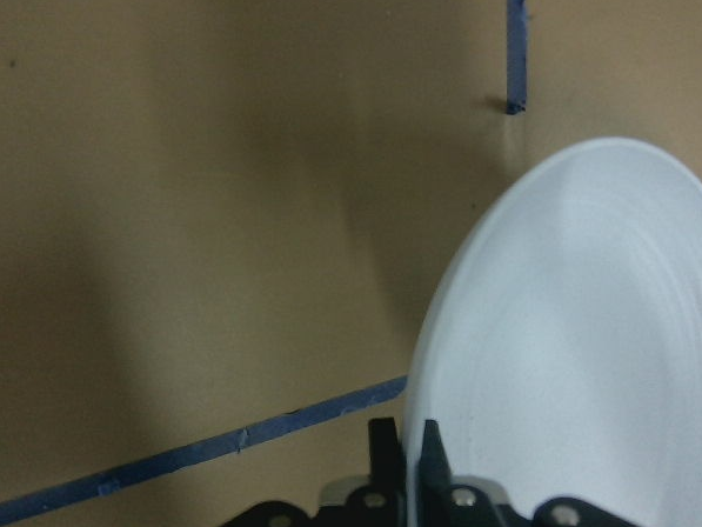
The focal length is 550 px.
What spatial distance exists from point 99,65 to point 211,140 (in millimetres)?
41

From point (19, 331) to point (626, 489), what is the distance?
244 millimetres

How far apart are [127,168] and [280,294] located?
0.072 m

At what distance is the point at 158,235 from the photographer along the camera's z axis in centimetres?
19.3

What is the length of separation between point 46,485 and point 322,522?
5.70 inches

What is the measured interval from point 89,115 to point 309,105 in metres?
0.073

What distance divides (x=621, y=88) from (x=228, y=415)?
0.225m

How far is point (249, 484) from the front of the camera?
23.5cm

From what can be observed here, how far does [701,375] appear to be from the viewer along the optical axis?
0.770 ft

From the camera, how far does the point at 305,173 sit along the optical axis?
0.205 m

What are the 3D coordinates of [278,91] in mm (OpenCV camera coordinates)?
(-26, -61, 194)

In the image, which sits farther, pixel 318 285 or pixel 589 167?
pixel 318 285

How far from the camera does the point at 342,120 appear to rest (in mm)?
205

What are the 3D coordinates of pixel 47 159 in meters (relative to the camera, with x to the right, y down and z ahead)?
(-0.097, -0.033, 0.175)

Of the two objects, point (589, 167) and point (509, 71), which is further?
point (509, 71)

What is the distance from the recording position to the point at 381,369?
0.241 m

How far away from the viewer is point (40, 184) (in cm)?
17.6

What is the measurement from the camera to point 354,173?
0.695ft

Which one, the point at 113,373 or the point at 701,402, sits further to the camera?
the point at 701,402

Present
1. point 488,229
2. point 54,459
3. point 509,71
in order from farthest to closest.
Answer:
point 509,71
point 54,459
point 488,229

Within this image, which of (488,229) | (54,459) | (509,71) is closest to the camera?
(488,229)

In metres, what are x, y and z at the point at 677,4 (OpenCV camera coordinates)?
(0.149, -0.119, 0.245)

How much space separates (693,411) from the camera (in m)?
0.236
